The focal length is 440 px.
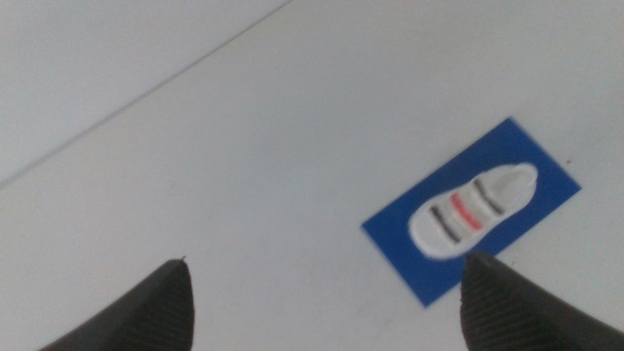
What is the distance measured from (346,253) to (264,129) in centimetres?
16.7

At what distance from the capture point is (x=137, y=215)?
0.48 m

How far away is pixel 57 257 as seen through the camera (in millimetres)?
473

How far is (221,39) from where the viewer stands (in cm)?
53.4

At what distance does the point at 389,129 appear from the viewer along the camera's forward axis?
48.5 centimetres

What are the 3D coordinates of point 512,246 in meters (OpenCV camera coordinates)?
(0.189, 0.066, 0.429)

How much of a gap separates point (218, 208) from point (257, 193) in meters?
0.04

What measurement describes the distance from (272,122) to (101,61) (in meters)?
0.18

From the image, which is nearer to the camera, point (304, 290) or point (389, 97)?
point (304, 290)

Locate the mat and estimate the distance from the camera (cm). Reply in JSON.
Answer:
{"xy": [527, 147], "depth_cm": 46.2}

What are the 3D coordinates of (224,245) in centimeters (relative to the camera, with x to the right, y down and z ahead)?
(-9.6, 7.0, 45.9)

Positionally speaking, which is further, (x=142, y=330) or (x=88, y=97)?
(x=88, y=97)

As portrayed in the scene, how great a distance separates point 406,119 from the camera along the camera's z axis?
48.7cm

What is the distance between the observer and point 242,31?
21.37 inches

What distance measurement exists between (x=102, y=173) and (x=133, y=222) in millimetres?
72

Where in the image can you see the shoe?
(472, 211)

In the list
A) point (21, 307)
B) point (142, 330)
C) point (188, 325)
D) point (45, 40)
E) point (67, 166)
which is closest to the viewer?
point (142, 330)

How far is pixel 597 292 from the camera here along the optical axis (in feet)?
1.34

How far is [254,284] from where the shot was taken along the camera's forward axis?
1.456ft
